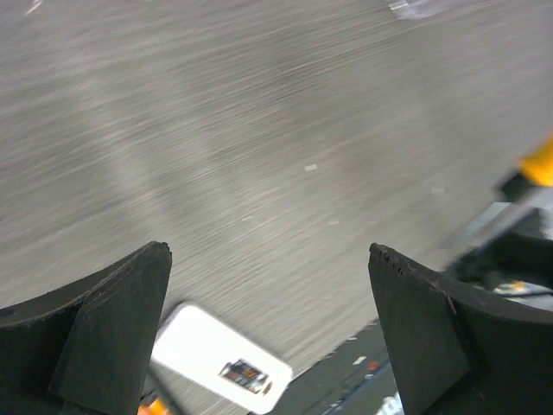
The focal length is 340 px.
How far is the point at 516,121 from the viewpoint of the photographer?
1.575 ft

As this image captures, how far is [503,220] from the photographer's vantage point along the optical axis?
480 millimetres

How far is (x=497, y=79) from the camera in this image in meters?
0.452

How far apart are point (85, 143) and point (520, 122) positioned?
1.812 ft

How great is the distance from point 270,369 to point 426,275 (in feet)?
0.820

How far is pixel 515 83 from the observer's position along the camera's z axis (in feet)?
1.547

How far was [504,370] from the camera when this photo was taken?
6.3 centimetres

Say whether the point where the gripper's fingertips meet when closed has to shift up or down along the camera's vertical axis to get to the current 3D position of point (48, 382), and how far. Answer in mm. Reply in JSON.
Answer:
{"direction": "down", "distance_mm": 17}

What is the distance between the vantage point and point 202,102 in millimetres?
278

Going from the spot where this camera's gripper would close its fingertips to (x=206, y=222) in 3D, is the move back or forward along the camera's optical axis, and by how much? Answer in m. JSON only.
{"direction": "forward", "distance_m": 0.138}

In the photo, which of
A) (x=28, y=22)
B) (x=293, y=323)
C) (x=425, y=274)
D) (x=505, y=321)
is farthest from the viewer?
(x=293, y=323)

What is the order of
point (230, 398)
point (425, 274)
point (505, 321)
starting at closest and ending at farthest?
point (505, 321)
point (425, 274)
point (230, 398)

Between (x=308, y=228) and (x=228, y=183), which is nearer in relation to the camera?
(x=228, y=183)

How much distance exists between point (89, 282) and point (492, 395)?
10.3 centimetres

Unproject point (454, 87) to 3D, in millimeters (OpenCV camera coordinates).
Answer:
(218, -150, 415)

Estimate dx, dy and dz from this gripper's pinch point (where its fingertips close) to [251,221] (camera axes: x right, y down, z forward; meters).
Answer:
(-0.020, -0.007, 0.157)

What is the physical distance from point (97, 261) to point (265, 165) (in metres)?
0.157

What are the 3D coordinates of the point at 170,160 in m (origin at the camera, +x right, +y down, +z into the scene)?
(-0.085, -0.039, 0.270)

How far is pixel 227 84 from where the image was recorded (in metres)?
0.286

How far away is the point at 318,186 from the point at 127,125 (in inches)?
7.02

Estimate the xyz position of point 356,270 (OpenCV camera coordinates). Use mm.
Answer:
(85, 66, 367)

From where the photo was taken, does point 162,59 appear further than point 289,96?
No

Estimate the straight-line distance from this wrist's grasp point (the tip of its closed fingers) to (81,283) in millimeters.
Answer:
75

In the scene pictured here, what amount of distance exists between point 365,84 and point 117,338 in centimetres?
33.4

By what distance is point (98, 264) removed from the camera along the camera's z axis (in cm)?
25.2

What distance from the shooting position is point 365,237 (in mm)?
369
